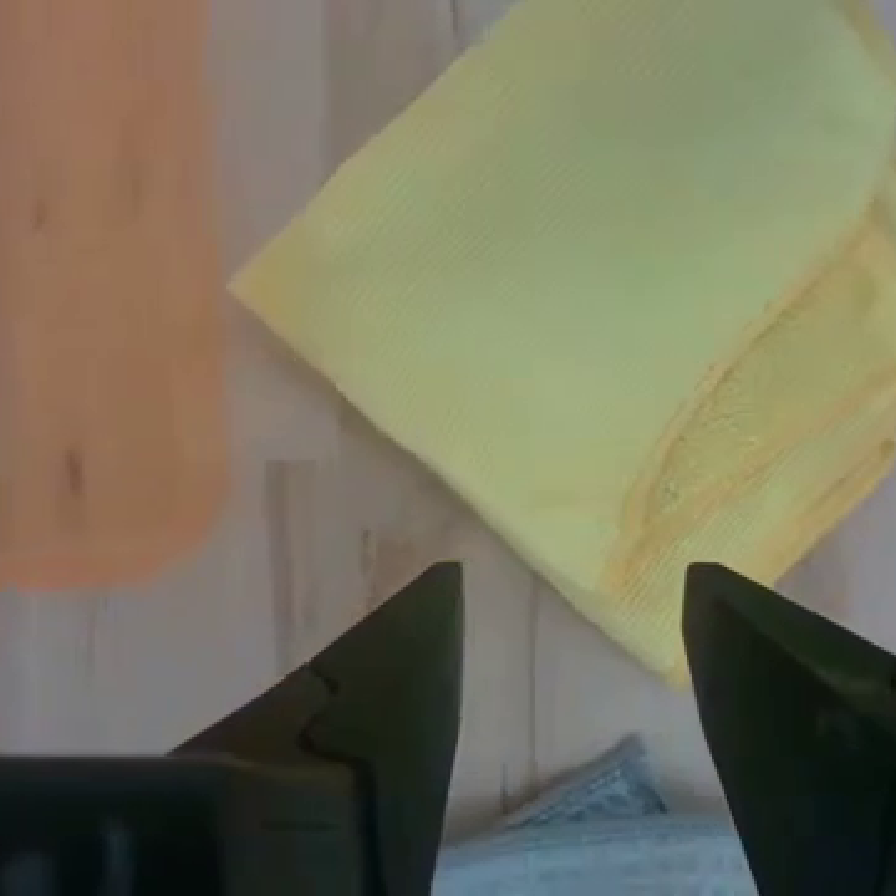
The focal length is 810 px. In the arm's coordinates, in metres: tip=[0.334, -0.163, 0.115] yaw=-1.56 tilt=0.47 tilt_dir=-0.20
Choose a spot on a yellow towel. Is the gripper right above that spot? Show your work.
Yellow towel: at (645, 324)
Spot straight below the gripper: (488, 557)
Error right in the image ≈ 0.043 m
Error up in the image ≈ 0.067 m
Image right, in the arm's axes = (cos(yaw), sin(yaw)) = (cos(-1.56), sin(-1.56)) = (0.011, -1.000)
Image up, in the arm's axes = (-sin(yaw), cos(yaw)) = (1.000, 0.011)
Move = error right · image right + error up · image up = 0.043 · (0.011, -1.000) + 0.067 · (1.000, 0.011) = (0.067, -0.042) m
Goal = tip + move = (0.334, -0.163) + (0.067, -0.042) = (0.401, -0.205) m
Length of the move = √(0.067² + (-0.042)²) = 0.079 m
Lined up (within 0.02 m)? 0.079 ≥ 0.02, so no
